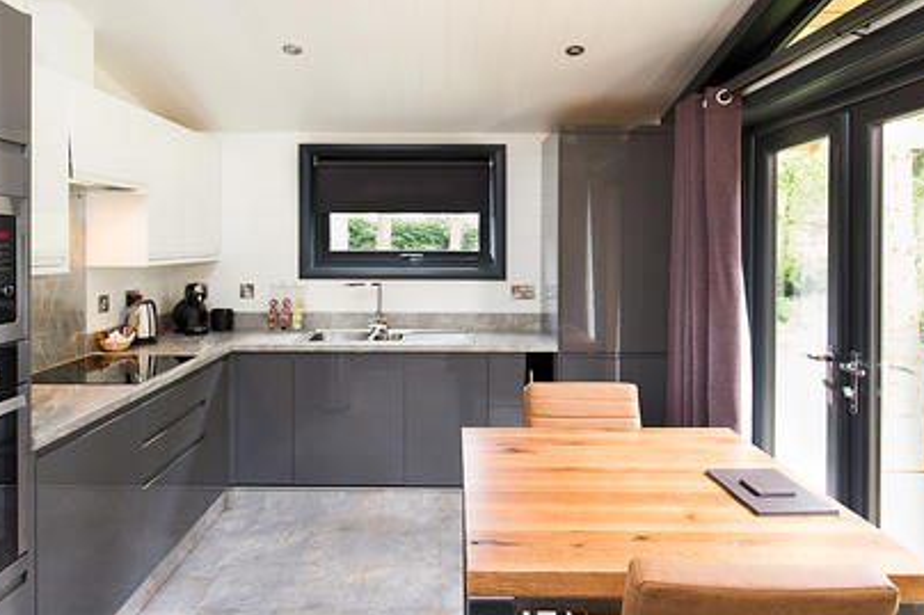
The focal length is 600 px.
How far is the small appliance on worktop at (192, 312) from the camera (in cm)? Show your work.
Endpoints: (190, 282), (190, 336)
True size ≈ 31.5 cm
Size in pixels = 336 − 282 = 54 px
Depth = focal length × true size / size in pixels = 600 × 31.5 / 54 = 350.0 cm
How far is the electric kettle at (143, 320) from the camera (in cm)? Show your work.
Endpoints: (143, 298), (146, 343)
True size ≈ 23.9 cm
Size in pixels = √((146 − 143)² + (343 − 298)²) = 45 px
Depth = focal length × true size / size in pixels = 600 × 23.9 / 45 = 318.7 cm
